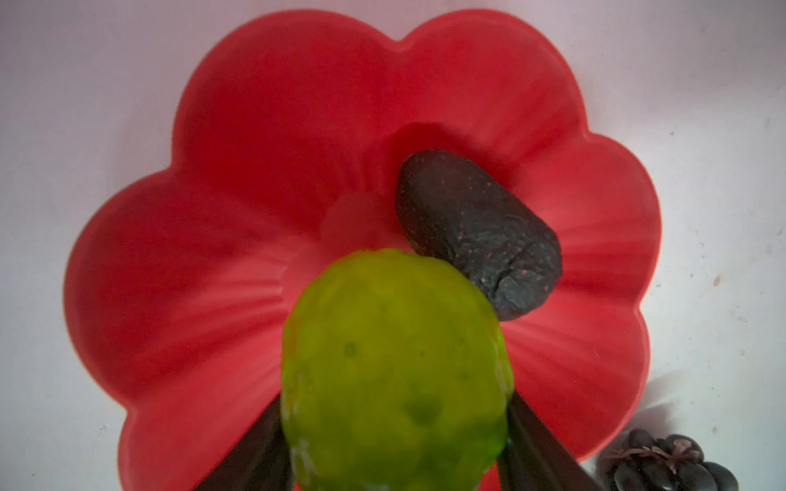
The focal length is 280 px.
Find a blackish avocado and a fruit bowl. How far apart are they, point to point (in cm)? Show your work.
Blackish avocado: pixel (468, 224), depth ≈ 11.9 cm
Fruit bowl: pixel (312, 101), depth ≈ 11.2 cm
Difference across the image ≈ 8.0 cm
Depth difference = 11.9 - 11.2 = 0.7 cm
Straight-line distance = √(difference across the image² + depth difference²) = √(8.0² + 0.7²) = 8.0 cm
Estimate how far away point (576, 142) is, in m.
0.13
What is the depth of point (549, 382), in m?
0.17
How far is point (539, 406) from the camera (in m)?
0.17
